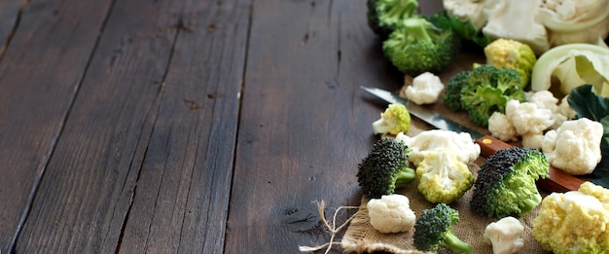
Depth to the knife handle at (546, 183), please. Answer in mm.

About 866 mm.

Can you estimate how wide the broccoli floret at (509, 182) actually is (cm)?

Around 5.4 cm, I'd say.

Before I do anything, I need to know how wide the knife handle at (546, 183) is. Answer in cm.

That'd be about 1.8 cm.

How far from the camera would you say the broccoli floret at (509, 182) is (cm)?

Approximately 82.8 cm.

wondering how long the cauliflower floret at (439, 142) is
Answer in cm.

I'd say 7.1 cm.

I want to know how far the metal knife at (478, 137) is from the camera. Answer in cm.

Around 92.5 cm.

